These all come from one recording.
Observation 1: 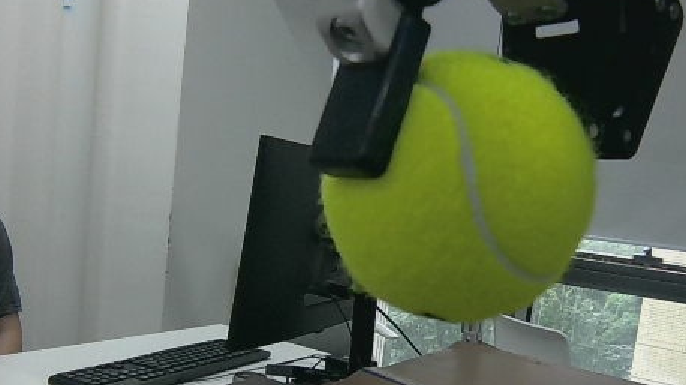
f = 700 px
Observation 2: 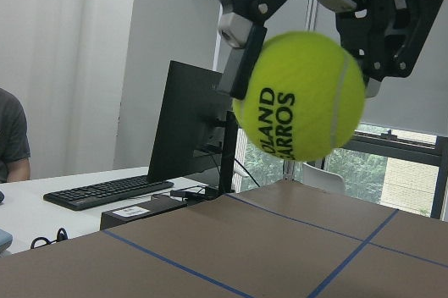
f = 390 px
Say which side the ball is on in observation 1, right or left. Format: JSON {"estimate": "right"}
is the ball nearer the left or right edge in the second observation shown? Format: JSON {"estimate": "right"}
